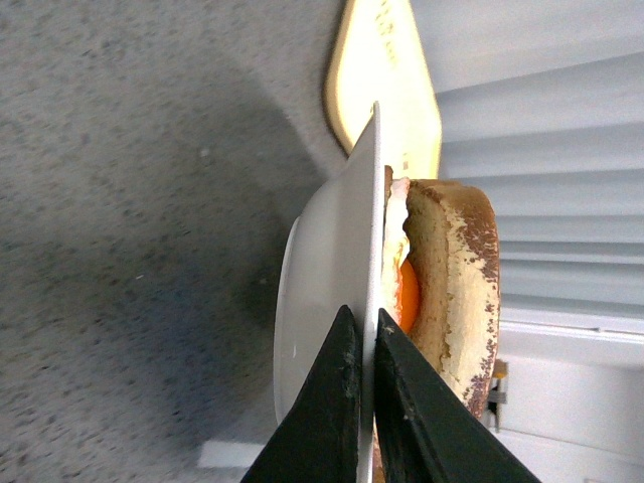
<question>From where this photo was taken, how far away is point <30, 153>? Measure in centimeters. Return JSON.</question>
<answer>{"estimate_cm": 12.0}</answer>
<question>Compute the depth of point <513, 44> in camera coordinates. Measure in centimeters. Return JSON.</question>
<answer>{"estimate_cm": 47.9}</answer>
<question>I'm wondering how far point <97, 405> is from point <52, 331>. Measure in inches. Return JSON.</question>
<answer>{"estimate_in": 1.2}</answer>
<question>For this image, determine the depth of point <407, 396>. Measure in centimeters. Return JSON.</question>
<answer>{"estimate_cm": 6.8}</answer>
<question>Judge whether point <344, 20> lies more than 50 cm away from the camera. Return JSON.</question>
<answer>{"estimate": false}</answer>
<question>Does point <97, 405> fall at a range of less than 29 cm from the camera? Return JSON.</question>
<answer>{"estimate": true}</answer>
